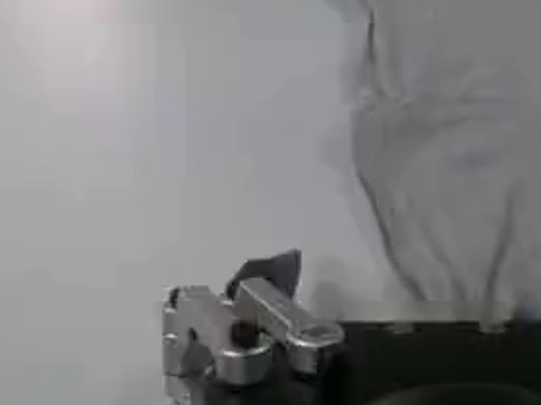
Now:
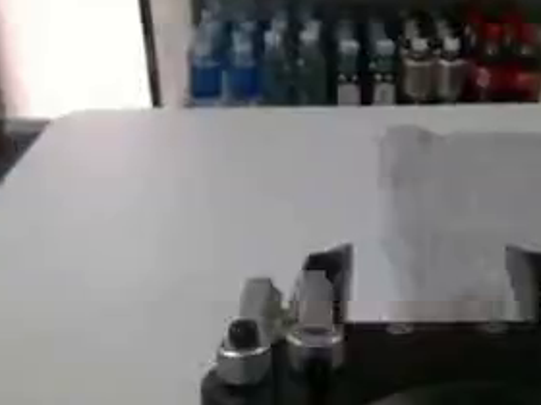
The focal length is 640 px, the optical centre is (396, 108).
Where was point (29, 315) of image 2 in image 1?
[17, 31]
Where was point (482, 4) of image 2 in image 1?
out of view
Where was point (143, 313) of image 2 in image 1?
[102, 27]
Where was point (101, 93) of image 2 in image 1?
out of view
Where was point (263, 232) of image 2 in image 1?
out of view
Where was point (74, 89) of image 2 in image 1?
out of view
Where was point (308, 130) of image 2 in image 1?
out of view
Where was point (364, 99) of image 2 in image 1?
out of view
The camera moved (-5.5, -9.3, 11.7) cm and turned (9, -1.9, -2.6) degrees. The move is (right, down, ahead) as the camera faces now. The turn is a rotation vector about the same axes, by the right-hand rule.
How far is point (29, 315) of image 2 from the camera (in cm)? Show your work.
In image 1: (17, 31)
Lens distortion: small
Without the rotation = (17, 31) rotated by (-9, 1.9, 2.6) degrees = (50, 116)
Shift in y = 116 - 315 = -199 px
Pixels from centre = 116 - 108 = 8 px
Depth = (focal length × move down - pixels from centre × move ahead) / shift = (640 × (-9.3) - 8 × 11.7) / (-199) = (-5952 - 93.6) / (-199) = -6045.6 / (-199) = 30.4 cm
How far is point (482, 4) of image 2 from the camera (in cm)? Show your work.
In image 1: out of view, so can't triangulate
Depth ≈ 144.6 cm
